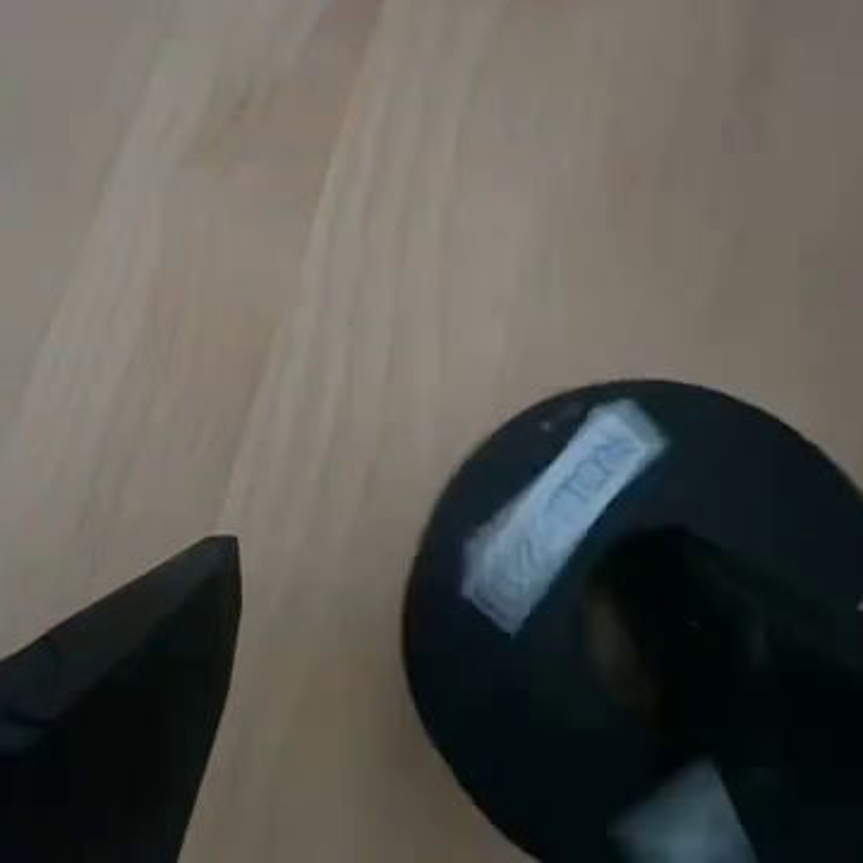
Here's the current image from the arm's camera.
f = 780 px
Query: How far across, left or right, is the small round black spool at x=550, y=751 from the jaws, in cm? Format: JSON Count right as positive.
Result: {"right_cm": 1.2}
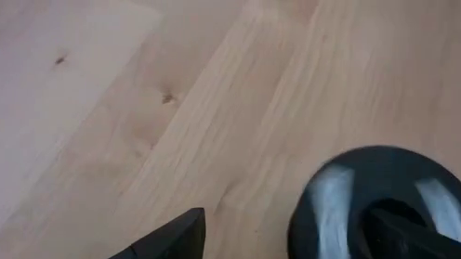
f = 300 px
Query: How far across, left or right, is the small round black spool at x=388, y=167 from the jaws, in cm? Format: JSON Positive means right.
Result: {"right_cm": 3.8}
